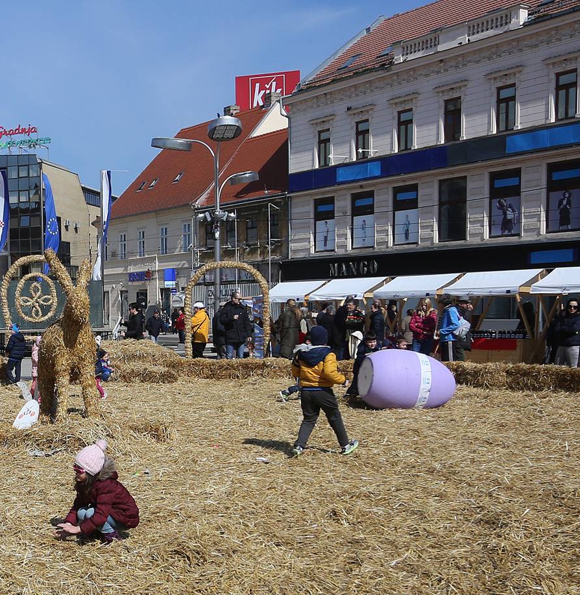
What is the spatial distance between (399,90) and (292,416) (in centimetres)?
2747

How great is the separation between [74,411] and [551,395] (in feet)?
29.5

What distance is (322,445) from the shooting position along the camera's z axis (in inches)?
450

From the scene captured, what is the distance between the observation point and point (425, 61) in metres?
38.3

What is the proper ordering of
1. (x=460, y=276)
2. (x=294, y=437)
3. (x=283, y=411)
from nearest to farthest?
(x=294, y=437) < (x=283, y=411) < (x=460, y=276)

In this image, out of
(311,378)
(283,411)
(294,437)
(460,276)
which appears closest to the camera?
(311,378)

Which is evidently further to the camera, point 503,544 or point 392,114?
point 392,114

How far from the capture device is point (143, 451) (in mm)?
10857

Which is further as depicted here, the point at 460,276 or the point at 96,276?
the point at 96,276

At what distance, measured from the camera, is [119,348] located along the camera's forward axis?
2733cm

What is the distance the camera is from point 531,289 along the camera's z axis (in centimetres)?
2752

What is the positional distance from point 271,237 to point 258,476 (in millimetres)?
37114

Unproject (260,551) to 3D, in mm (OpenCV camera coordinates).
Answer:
(-217, 1957, 6551)

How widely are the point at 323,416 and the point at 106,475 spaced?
296 inches

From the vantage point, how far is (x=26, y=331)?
78.9 feet

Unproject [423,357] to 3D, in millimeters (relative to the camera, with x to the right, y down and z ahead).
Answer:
(2263, 1078, 15412)

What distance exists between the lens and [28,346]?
20106mm

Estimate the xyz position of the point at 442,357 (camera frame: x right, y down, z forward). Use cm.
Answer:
(401, 168, 2409)

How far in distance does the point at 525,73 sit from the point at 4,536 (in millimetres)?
31978

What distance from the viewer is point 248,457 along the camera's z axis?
10.7 m

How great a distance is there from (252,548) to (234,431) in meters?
6.30

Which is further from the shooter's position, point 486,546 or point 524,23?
point 524,23

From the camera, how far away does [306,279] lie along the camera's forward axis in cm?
4272
